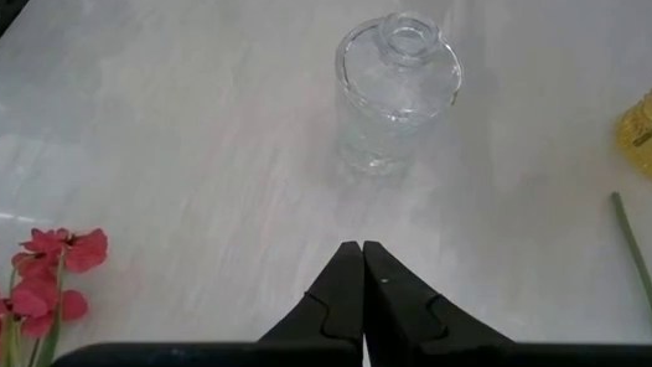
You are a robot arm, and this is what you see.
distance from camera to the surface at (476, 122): 298 millimeters
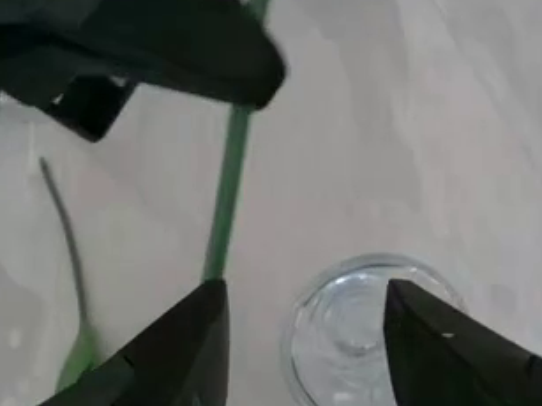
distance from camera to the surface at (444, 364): 78 millimeters
